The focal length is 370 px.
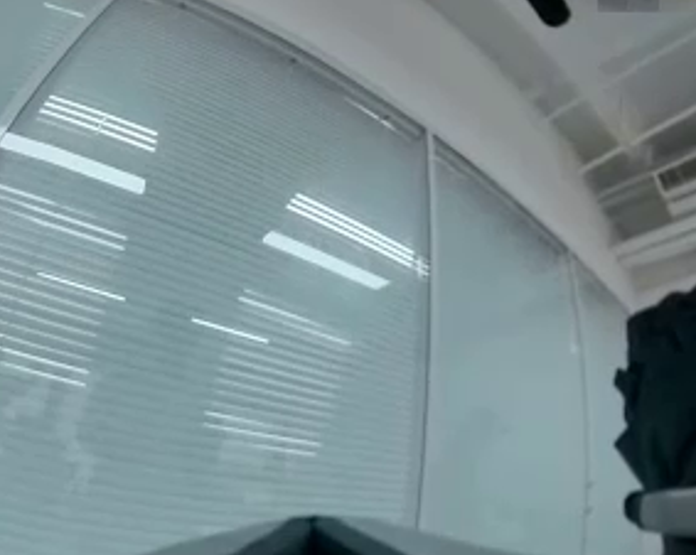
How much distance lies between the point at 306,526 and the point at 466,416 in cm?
122.9

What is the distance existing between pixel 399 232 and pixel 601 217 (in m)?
2.92

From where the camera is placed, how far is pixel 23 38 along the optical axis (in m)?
0.70

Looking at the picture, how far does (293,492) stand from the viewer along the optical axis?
71.7 cm

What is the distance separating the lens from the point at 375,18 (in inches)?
73.78

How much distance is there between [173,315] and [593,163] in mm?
3818

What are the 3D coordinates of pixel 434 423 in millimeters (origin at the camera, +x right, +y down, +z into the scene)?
(272, 436, 1072)

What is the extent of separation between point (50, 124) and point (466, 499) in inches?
61.51

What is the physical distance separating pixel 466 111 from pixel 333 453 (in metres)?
1.95

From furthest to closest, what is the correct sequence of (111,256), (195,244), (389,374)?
(389,374) → (195,244) → (111,256)

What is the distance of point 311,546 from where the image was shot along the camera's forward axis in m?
0.09

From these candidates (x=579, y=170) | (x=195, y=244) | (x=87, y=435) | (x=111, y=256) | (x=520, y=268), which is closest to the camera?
(x=87, y=435)

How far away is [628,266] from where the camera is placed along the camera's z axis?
3202mm

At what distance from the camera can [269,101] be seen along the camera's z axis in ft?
3.69

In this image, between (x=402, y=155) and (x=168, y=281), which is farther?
(x=402, y=155)

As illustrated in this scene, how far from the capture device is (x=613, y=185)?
10.992ft

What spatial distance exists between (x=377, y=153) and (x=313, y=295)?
2.235ft

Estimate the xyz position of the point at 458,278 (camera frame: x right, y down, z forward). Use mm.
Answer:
(416, -1, 1404)

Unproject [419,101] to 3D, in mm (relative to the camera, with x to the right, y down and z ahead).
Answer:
(348, -836, 1741)

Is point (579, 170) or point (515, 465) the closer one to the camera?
point (515, 465)

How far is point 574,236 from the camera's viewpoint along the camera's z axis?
8.119 feet

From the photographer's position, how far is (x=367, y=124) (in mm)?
1401

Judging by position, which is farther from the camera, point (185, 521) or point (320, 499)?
point (320, 499)
